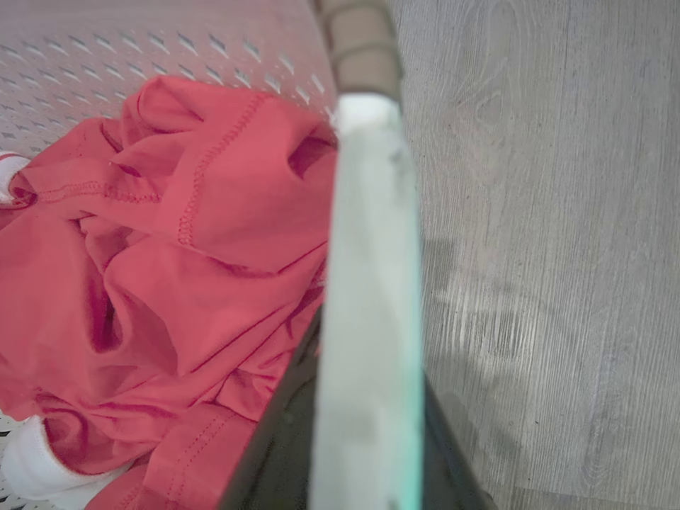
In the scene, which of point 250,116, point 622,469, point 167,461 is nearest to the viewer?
point 250,116

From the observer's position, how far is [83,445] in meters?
0.170

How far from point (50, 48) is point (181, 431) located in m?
0.173

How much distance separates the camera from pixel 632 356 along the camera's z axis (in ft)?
1.127

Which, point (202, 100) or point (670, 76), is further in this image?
point (670, 76)

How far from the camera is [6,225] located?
18.0 centimetres

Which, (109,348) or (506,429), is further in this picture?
(506,429)

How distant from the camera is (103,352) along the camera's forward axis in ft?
0.489

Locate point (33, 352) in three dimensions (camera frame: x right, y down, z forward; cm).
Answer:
(-13.7, 4.4, 15.6)

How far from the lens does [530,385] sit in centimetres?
35.1

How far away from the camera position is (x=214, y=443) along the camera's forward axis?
5.83 inches

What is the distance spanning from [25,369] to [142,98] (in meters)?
0.135

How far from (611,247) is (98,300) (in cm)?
43.4

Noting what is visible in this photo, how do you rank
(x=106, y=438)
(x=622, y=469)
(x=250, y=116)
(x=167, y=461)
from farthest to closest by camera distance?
(x=622, y=469), (x=106, y=438), (x=167, y=461), (x=250, y=116)

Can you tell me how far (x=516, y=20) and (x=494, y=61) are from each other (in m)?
0.054

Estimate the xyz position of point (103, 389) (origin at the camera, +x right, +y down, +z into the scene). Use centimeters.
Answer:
(-10.4, 5.9, 15.4)

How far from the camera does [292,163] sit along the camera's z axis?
0.123 metres

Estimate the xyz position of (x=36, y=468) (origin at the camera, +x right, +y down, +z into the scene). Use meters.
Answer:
(-0.153, 0.108, 0.173)

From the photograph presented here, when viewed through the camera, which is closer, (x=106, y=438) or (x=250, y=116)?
(x=250, y=116)

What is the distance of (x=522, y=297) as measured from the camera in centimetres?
35.9

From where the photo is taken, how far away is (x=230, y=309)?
5.42 inches

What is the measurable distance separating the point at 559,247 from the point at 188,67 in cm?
36.8

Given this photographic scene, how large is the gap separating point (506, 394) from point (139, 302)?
1.134ft
